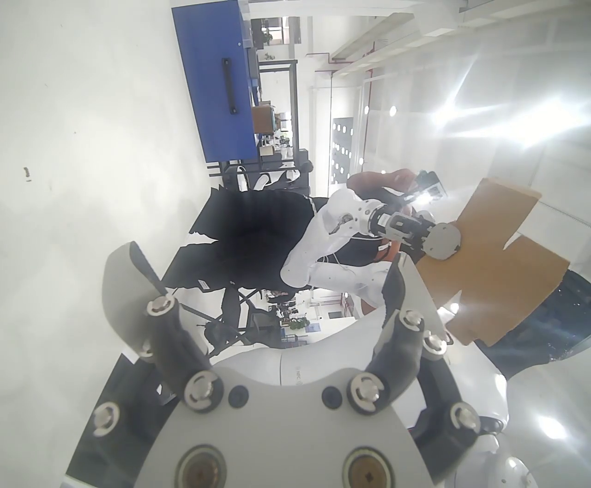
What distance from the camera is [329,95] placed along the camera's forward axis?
23.041 ft

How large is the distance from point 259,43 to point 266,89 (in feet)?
7.139

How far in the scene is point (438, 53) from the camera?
196.39 inches

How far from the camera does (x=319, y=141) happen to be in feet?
24.624

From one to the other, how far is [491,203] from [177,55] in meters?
0.712

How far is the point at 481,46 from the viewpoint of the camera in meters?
4.198

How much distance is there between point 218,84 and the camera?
595mm

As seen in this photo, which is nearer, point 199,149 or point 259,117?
point 199,149

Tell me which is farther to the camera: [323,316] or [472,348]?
[323,316]

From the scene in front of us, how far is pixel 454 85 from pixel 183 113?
267.55 inches

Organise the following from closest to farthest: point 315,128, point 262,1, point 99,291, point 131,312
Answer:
point 131,312 < point 99,291 < point 262,1 < point 315,128

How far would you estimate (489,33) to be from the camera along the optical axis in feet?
13.290

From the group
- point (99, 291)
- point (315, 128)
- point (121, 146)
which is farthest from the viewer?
point (315, 128)

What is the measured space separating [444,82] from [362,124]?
2.625 m

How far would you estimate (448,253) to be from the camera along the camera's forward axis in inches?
13.92

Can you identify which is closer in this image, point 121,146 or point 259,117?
point 121,146

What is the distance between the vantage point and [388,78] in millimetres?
6355

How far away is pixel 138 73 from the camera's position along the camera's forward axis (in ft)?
1.102

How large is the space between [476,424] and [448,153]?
6.676m

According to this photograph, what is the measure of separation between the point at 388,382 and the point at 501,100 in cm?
650.1

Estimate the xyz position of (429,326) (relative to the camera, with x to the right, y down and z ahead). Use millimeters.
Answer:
(59, 34, 88)

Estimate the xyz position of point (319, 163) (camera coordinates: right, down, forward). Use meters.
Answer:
(1.125, -2.806, 7.707)

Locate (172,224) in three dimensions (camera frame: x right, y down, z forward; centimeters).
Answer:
(-22.0, -3.6, 41.9)
